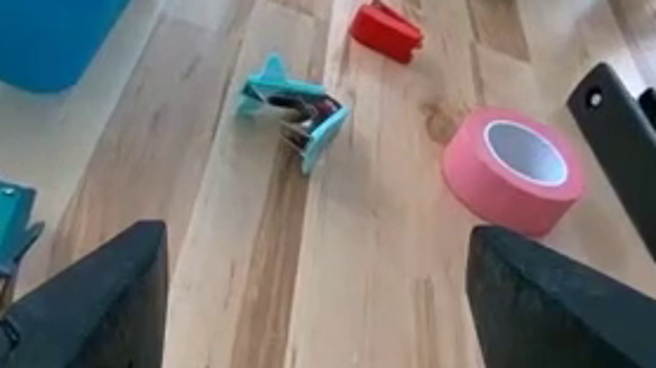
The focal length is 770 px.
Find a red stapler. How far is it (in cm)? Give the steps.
Position in the image: (385, 34)
Edges: (355, 14), (418, 46)
Apparent size = sqrt((418 - 355)^2 + (46 - 14)^2) = 71 px
True size ≈ 3.9 cm
Distance = focal length * true size / apparent size = 770 * 3.9 / 71 = 42.3 cm
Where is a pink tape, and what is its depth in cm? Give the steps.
Position in the image: (513, 171)
Edges: (458, 134), (570, 209)
Apparent size = sqrt((570 - 458)^2 + (209 - 134)^2) = 135 px
True size ≈ 5.9 cm
Distance = focal length * true size / apparent size = 770 * 5.9 / 135 = 33.7 cm
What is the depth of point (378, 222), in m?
0.325
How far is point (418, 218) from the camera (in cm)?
33.7
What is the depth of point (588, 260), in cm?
35.5
